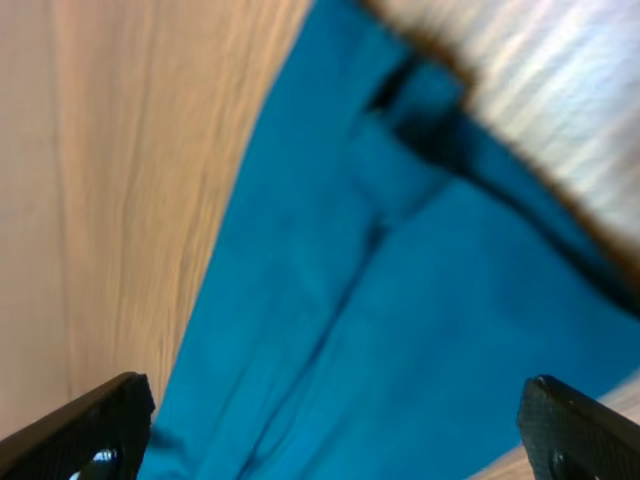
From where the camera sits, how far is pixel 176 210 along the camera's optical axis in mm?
368

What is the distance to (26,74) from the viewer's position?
44.7cm

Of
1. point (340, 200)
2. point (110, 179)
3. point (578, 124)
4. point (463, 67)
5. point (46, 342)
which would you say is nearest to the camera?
point (578, 124)

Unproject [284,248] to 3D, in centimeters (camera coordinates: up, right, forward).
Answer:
(-0.5, -2.1, 26.3)

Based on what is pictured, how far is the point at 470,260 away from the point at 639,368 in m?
0.066

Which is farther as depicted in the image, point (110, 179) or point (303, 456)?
point (110, 179)

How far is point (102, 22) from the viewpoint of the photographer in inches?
13.89

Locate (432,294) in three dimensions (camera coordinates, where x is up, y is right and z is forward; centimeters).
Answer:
(-2.4, 5.0, 19.1)

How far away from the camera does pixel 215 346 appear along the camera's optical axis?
0.377 metres

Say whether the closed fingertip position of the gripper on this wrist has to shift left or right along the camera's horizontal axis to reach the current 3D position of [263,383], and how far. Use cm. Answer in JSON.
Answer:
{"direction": "left", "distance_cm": 4.5}

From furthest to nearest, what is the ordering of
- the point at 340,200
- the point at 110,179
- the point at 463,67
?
1. the point at 110,179
2. the point at 340,200
3. the point at 463,67

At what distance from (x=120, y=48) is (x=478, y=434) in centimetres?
36.5

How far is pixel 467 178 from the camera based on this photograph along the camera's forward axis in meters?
0.167

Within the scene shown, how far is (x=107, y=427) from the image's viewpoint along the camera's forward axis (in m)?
0.079

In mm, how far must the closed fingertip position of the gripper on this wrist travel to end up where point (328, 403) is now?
198

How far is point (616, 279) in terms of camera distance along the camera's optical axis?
0.486ft

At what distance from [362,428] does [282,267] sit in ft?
0.356

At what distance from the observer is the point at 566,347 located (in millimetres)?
154

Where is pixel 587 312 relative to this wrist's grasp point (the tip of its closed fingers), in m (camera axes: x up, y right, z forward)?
(0.010, 0.088, 0.049)

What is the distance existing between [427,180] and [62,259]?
0.678 metres

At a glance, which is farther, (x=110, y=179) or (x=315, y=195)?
(x=110, y=179)

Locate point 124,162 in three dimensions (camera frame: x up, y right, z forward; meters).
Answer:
(0.073, -0.182, 0.408)

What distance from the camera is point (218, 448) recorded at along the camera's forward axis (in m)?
0.423

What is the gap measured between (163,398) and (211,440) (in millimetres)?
114

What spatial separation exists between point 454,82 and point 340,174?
0.067m

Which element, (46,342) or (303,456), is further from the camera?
(46,342)

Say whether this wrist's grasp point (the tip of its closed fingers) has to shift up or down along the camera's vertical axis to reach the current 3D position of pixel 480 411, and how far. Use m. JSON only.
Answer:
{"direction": "down", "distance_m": 0.043}
